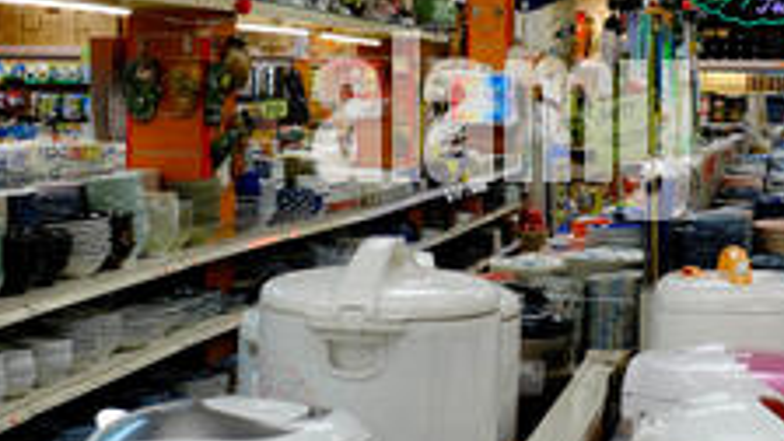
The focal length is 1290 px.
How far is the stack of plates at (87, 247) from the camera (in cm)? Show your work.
Edge pixels: (83, 218), (82, 278)
Physical span ≈ 19.4 cm
Span in pixels = sqrt((83 - 82)^2 + (278 - 218)^2) = 60 px
Depth = focal length * physical span / span in pixels = 1290 * 19.4 / 60 = 417.1 cm
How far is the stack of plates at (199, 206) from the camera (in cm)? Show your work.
Edge pixels: (196, 179), (196, 242)
Physical span ≈ 26.0 cm
Span in pixels = 242 - 179 = 63 px
Depth = focal length * physical span / span in pixels = 1290 * 26.0 / 63 = 532.4 cm
